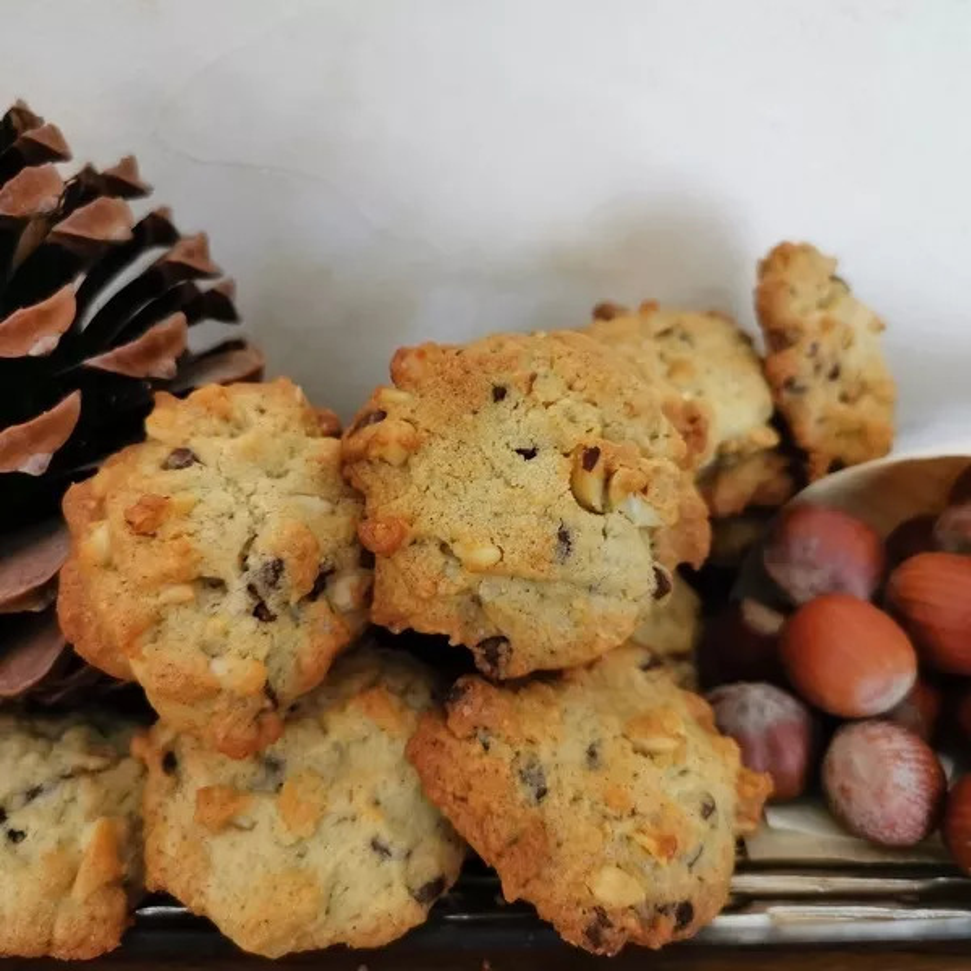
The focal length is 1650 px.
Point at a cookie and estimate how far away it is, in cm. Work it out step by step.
Position in the image: (217, 562)
Endpoints: (191, 730), (246, 384)
Size in pixels = √((246 − 191)² + (730 − 384)²) = 350 px
Actual size ≈ 5.1 cm
Distance = focal length × actual size ÷ size in pixels = 1650 × 5.1 ÷ 350 = 24.0 cm
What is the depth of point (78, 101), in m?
0.298
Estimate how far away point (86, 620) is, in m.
0.240
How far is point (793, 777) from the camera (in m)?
0.280
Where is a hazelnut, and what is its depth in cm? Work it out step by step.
Position in the image: (847, 656)
Endpoints: (787, 623), (908, 690)
Size in pixels = √((908 − 787)² + (690 − 623)²) = 138 px
Actual size ≈ 2.3 cm
Distance = focal length × actual size ÷ size in pixels = 1650 × 2.3 ÷ 138 = 27.5 cm
